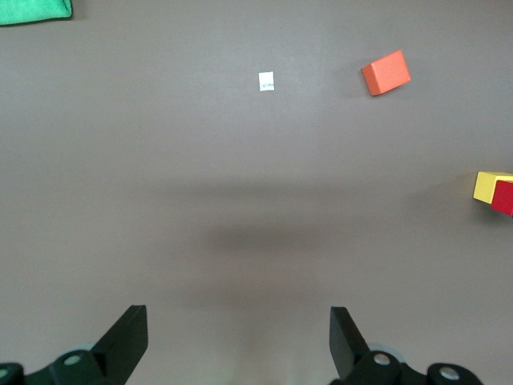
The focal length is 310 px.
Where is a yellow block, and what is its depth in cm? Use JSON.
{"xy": [486, 180], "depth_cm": 53.4}
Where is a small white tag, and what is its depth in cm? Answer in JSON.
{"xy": [266, 78], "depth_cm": 52.6}
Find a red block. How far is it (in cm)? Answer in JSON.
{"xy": [501, 202], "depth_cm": 49.5}
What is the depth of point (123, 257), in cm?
60.7
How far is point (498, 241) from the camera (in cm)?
58.1
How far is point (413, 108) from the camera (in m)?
0.53
